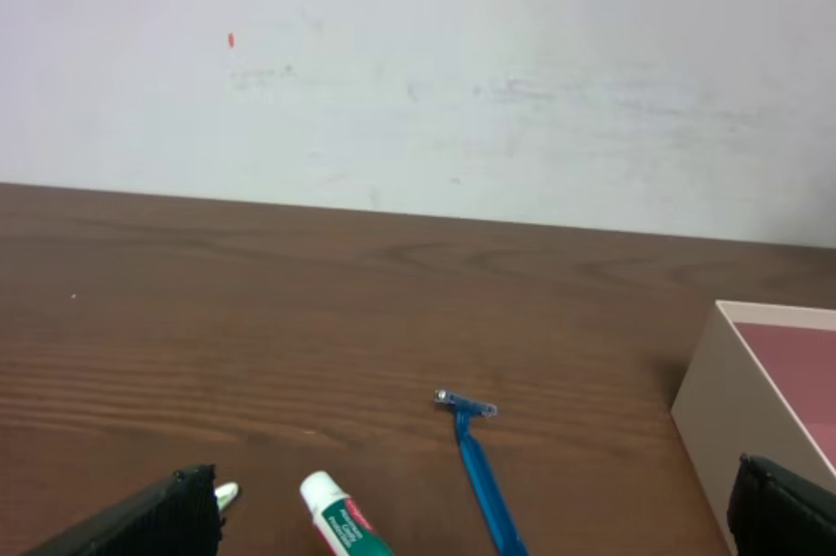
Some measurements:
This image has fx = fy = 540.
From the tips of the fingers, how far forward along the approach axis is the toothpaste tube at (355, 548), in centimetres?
9.7
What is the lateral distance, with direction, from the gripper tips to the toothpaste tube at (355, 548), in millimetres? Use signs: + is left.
49
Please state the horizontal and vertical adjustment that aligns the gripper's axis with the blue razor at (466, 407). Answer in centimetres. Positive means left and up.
-0.1, -14.6
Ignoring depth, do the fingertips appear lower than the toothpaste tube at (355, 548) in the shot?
no
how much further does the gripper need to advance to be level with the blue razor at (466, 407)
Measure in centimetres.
21.3
